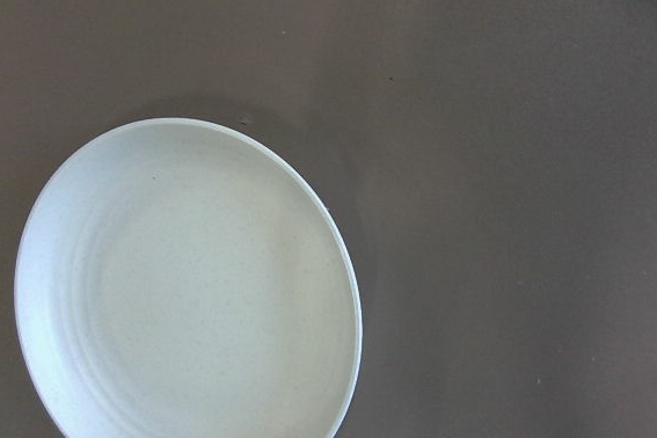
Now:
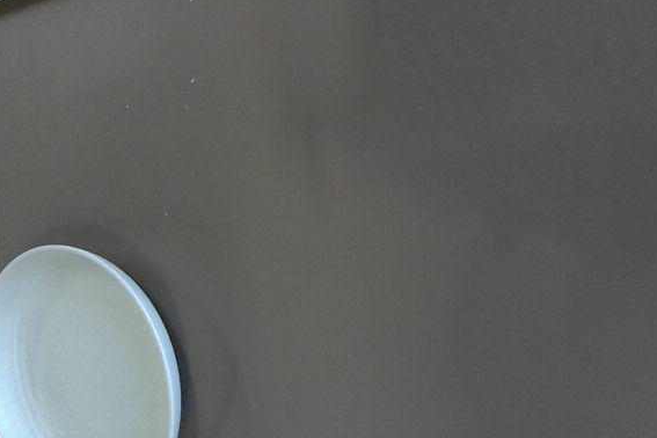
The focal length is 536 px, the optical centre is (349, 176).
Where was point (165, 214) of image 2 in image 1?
out of view
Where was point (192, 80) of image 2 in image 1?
out of view
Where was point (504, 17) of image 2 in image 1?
[127, 63]
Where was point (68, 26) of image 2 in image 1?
out of view
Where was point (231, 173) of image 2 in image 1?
out of view
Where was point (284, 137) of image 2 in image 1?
out of view
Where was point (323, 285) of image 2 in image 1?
out of view
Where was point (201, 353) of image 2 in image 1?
out of view
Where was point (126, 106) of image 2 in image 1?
out of view
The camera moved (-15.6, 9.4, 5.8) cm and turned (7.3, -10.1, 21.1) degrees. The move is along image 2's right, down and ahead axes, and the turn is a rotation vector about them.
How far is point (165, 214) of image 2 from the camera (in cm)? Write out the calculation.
Match in image 1: out of view, so can't triangulate
Depth ~ 36.7 cm
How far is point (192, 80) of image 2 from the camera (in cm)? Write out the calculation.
Match in image 1: out of view, so can't triangulate
Depth ~ 35.0 cm
